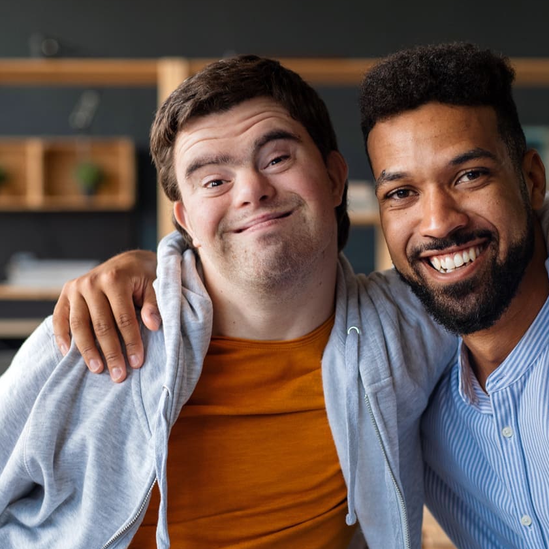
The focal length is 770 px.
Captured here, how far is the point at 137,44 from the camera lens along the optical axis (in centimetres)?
613

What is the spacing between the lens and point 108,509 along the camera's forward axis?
119 cm

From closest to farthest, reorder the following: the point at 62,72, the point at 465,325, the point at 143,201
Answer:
the point at 465,325 < the point at 62,72 < the point at 143,201

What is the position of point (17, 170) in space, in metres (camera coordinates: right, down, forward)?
(-1.91, -0.77, 5.77)

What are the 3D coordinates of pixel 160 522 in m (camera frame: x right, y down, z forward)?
(-0.17, 0.37, 1.15)

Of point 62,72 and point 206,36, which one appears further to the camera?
point 206,36

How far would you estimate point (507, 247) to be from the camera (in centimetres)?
120

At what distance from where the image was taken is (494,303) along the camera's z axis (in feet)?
3.92

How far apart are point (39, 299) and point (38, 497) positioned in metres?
4.67

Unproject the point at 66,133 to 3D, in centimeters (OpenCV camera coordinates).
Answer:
(-161, -109, 599)

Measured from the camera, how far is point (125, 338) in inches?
48.1

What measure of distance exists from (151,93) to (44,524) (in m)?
5.15

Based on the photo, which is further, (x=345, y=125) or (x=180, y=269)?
(x=345, y=125)

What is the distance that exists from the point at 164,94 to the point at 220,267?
215 cm

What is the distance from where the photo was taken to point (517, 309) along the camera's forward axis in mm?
1236

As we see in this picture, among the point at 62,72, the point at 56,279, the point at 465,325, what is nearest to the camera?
the point at 465,325

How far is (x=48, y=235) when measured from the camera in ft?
19.4

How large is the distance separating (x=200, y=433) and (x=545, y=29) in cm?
585

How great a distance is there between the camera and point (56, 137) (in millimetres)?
5980

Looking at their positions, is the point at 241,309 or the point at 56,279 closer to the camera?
the point at 241,309

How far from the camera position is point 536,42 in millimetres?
6163

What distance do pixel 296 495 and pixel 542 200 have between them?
665 mm

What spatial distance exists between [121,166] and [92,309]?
476cm
